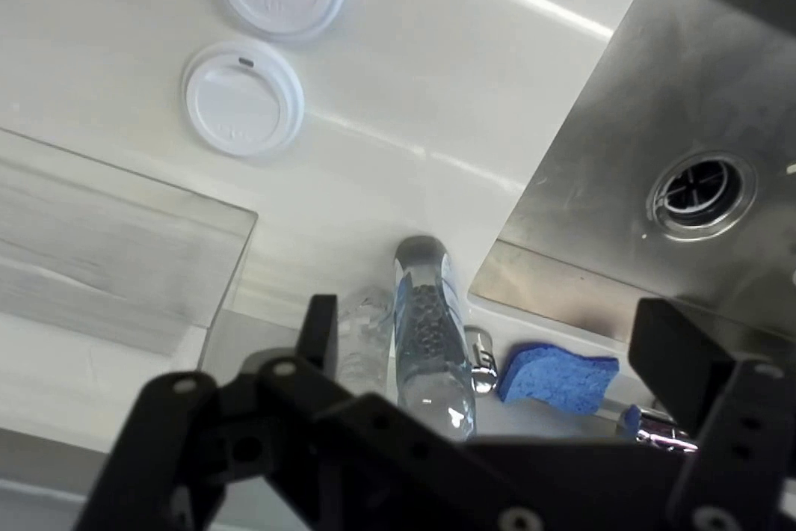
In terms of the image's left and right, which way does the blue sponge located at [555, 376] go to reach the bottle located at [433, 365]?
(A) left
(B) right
A
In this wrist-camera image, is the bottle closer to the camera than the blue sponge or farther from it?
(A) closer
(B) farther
A
